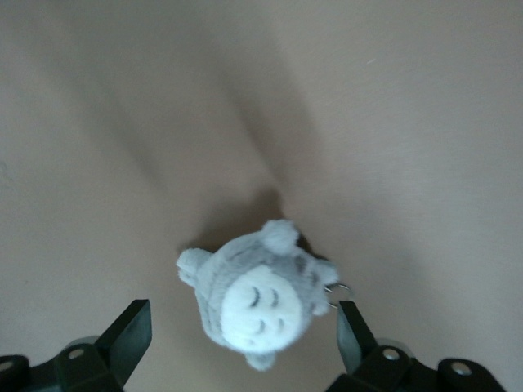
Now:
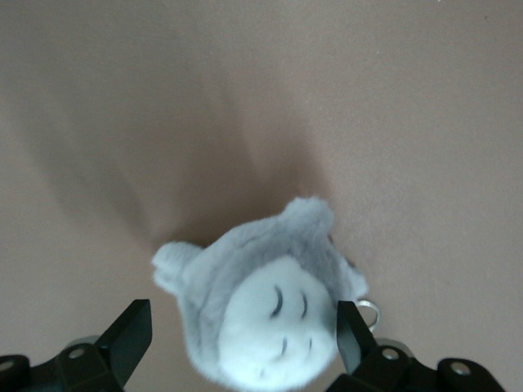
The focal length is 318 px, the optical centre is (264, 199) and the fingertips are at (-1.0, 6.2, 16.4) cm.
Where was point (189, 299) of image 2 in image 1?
[201, 293]
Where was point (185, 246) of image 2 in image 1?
[199, 251]
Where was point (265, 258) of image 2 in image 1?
[246, 268]
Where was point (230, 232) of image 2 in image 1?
[228, 244]
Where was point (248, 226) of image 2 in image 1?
[238, 241]
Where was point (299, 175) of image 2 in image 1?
[278, 197]
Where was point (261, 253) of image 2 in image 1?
[244, 264]
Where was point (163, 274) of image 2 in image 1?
[184, 273]
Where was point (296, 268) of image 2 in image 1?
[268, 273]
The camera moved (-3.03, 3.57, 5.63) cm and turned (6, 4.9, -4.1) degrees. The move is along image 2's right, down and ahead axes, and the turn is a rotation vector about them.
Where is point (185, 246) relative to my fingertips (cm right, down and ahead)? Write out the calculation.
Match in image 1: (199, 251)
Lens distortion: small
Corrected for the turn = (199, 251) rotated by (-6, -4.9, 4.1) degrees = (163, 281)
Shift in y = 281 − 246 = 35 px
Pixels from centre = 281 − 199 = 82 px
Depth = (focal length × move down − pixels from centre × move ahead) / shift = (318 × 3.57 − 82 × 5.63) / 35 = (1135.26 − 461.66) / 35 = 673.6 / 35 = 19.2 cm
Right of the camera = (x − centre x) × depth / focal length = (185 − 264) × 19.2 / 318 = -4.8 cm
Down from the camera = (y − centre y) × depth / focal length = (246 − 199) × 19.2 / 318 = 2.8 cm
Offset = (right, down, depth) − fingertips = (-4.8, 2.8, 19.2) − (-1.0, 6.2, 16.4) = (-3.8, -3.4, 2.8) cm
Between the fingers? no
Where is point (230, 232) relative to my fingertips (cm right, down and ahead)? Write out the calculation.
Match in image 1: (228, 244)
Lens distortion: small
Corrected for the turn = (228, 244) rotated by (-6, -4.9, 4.1) degrees = (195, 276)
Shift in y = 276 − 232 = 44 px
Pixels from centre = 276 − 199 = 77 px
Depth = (focal length × move down − pixels from centre × move ahead) / shift = (318 × 3.57 − 77 × 5.63) / 44 = (1135.26 − 433.51) / 44 = 701.75 / 44 = 15.9 cm
Right of the camera = (x − centre x) × depth / focal length = (230 − 264) × 15.9 / 318 = -1.7 cm
Down from the camera = (y − centre y) × depth / focal length = (232 − 199) × 15.9 / 318 = 1.7 cm
Offset = (right, down, depth) − fingertips = (-1.7, 1.7, 15.9) − (-1.0, 6.2, 16.4) = (-0.7, -4.5, -0.5) cm
Between the fingers? no
